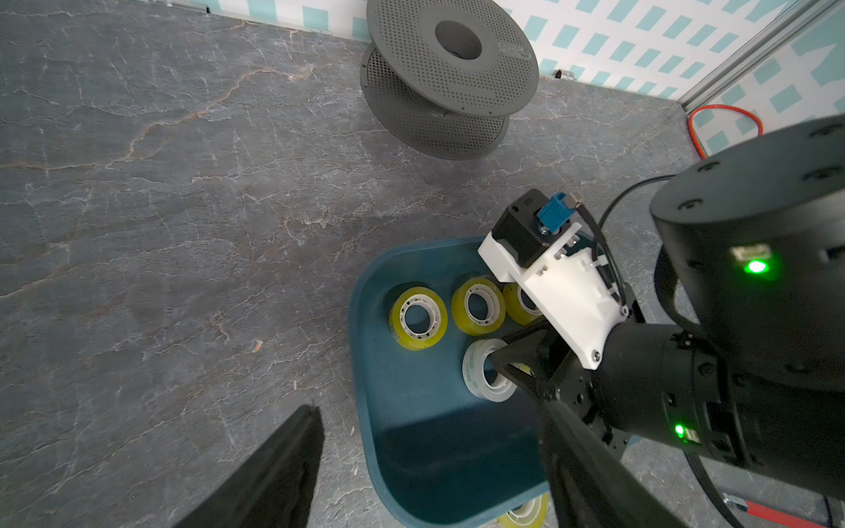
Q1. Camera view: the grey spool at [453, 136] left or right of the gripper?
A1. Pretty sure it's right.

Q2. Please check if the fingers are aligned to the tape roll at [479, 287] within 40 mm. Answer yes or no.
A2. No

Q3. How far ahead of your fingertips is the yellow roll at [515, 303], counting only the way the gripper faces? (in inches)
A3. 6.8 in ahead.

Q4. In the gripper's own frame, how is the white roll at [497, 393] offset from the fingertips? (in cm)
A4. It's 6.0 cm to the right, 12.0 cm down and 11.0 cm forward in the gripper's frame.

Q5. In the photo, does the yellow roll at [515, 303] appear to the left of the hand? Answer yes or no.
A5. No

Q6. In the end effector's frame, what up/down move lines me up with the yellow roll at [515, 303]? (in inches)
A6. You'd move 3.1 in down.

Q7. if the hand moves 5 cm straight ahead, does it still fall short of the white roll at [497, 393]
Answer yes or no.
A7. Yes

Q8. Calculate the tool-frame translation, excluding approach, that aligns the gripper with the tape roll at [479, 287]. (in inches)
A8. To line the gripper up with the tape roll at [479, 287] in its own frame, it should move 2.0 in to the right and 2.5 in down.

